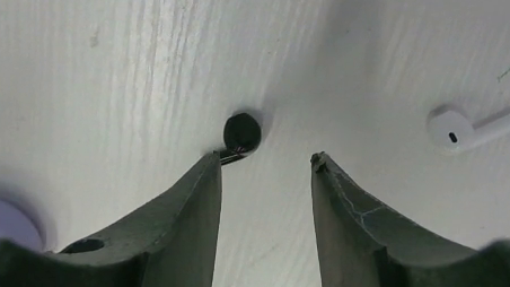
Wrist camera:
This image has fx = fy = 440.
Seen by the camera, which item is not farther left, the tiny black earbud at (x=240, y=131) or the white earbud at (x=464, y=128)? the white earbud
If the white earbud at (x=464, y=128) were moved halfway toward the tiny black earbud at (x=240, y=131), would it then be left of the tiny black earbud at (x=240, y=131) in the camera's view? no
